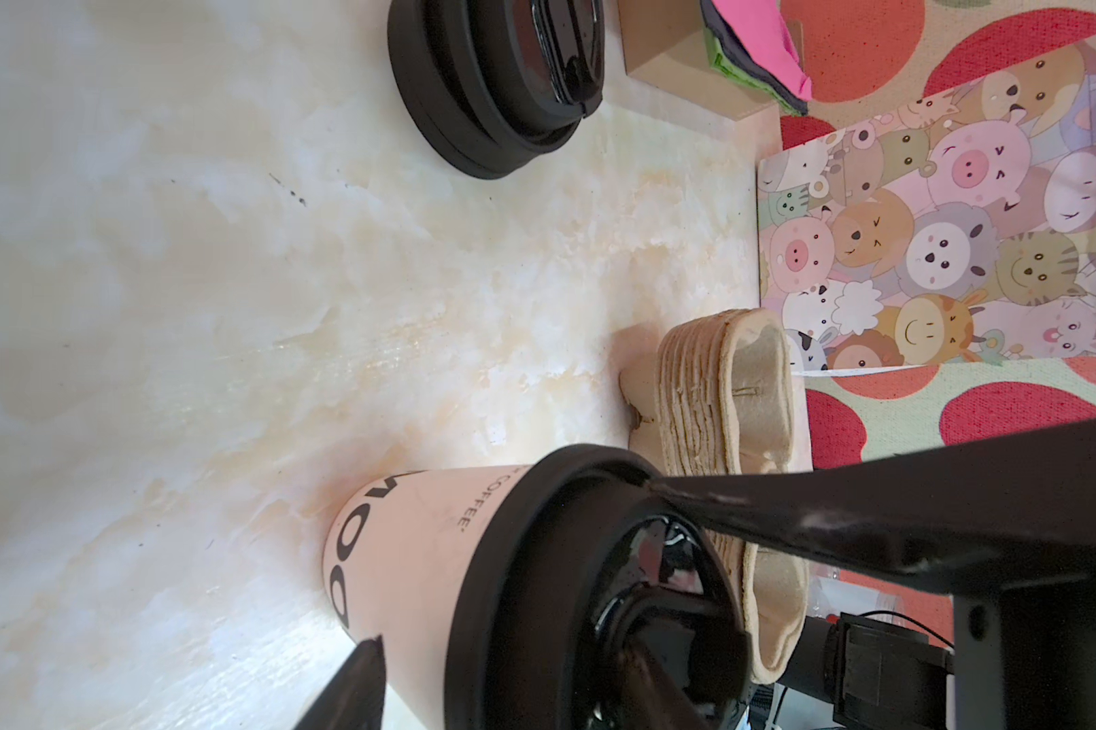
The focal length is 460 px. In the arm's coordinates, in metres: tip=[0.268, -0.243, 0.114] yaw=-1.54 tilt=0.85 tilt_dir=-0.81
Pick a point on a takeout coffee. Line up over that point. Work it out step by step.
Takeout coffee: pixel (421, 564)
Spot straight below the gripper: (495, 662)
Error right in the image ≈ 0.002 m
Error up in the image ≈ 0.012 m
Image right, in the arm's axes = (cos(yaw), sin(yaw)) = (cos(-1.54), sin(-1.54)) = (0.031, -1.000)
Image up, in the arm's axes = (-sin(yaw), cos(yaw)) = (1.000, 0.031)
Move = error right · image right + error up · image up = 0.002 · (0.031, -1.000) + 0.012 · (1.000, 0.031) = (0.012, -0.002) m
Goal = tip + move = (0.268, -0.243) + (0.012, -0.002) = (0.280, -0.245) m
Length of the move = √(0.012² + (-0.002)²) = 0.012 m
Lined up before moving (within 0.02 m)? 0.012 < 0.02, so yes
